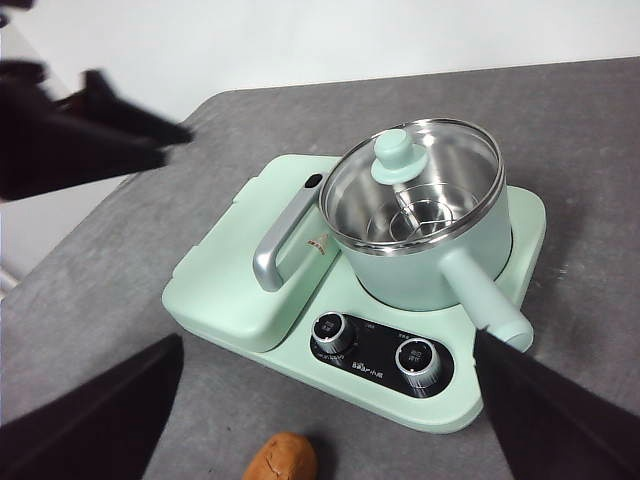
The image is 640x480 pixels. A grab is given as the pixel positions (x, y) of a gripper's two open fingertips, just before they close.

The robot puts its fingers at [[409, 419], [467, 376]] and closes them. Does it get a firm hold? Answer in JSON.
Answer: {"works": false, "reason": "misses"}

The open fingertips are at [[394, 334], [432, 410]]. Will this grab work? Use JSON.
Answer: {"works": false, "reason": "blocked"}

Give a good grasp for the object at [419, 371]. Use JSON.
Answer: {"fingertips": [[394, 350], [451, 377]]}

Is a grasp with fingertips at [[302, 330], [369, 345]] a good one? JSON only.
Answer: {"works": true}

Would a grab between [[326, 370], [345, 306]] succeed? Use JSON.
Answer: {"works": false, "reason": "blocked"}

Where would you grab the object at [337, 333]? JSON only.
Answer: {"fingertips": [[310, 328], [362, 343]]}

